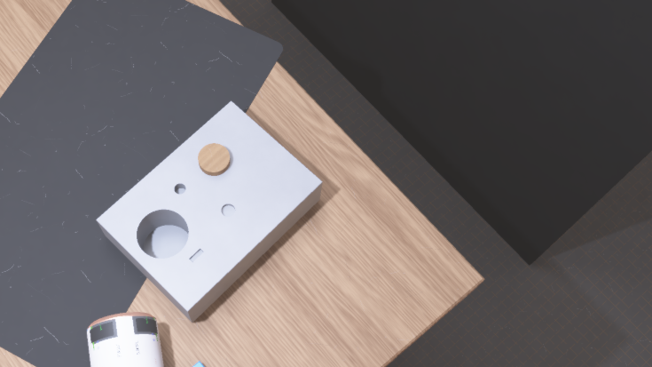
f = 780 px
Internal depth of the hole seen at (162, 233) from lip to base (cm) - 4.5 centimeters
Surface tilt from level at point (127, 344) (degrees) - 12 degrees
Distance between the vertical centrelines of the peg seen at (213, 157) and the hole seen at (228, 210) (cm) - 5.5 centimeters
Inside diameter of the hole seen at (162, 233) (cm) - 5.1 centimeters
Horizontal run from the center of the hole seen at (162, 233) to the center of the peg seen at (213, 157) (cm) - 9.1 centimeters
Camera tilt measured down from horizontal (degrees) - 67 degrees
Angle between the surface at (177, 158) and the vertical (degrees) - 90 degrees
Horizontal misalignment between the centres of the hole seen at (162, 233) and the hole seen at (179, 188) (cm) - 5.0 centimeters
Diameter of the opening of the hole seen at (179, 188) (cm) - 1.2 centimeters
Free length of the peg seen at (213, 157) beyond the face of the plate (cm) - 0.9 centimeters
